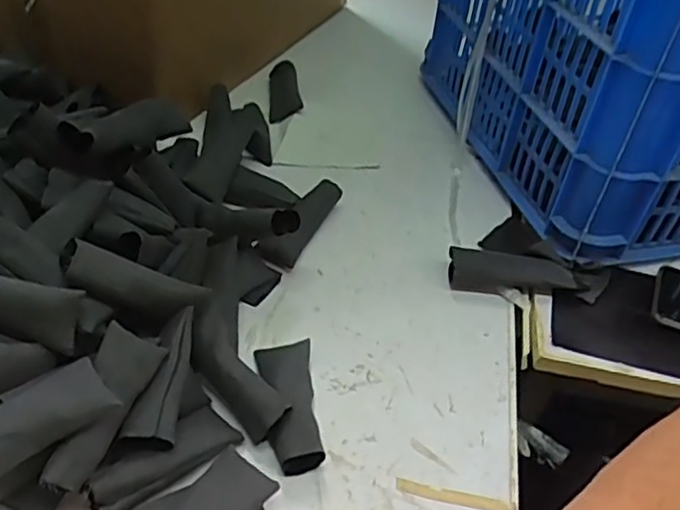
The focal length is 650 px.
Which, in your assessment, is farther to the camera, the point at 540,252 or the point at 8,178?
the point at 540,252

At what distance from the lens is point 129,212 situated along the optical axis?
1.666ft

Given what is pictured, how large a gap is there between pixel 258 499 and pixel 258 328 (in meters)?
0.155

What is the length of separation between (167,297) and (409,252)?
250 mm

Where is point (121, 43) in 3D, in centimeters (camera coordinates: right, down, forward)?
(-22.7, -22.0, 66.6)

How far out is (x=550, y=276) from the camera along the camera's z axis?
57.6 cm

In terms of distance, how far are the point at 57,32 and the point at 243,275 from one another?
367 millimetres

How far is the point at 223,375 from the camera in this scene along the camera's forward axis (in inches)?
18.13

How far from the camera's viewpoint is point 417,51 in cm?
87.0

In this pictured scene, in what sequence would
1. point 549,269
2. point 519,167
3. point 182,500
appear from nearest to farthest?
point 182,500 → point 549,269 → point 519,167

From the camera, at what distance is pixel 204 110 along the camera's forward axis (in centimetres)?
72.9

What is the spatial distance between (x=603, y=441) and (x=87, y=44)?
0.638 meters

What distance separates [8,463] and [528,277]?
1.389 ft

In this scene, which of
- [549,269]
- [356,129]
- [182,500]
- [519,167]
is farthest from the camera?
[356,129]

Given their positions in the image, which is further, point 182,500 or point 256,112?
point 256,112

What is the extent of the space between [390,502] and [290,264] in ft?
0.747

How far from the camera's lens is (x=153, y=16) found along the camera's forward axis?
63.3cm

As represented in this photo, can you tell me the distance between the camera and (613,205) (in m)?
0.559

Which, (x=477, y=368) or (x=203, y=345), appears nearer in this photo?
(x=203, y=345)

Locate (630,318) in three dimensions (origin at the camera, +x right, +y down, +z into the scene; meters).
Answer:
(0.248, 0.054, 0.575)

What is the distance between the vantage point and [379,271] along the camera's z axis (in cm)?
59.7

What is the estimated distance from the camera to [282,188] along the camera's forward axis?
0.642 metres

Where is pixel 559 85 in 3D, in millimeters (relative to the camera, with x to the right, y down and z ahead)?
(190, -147, 580)
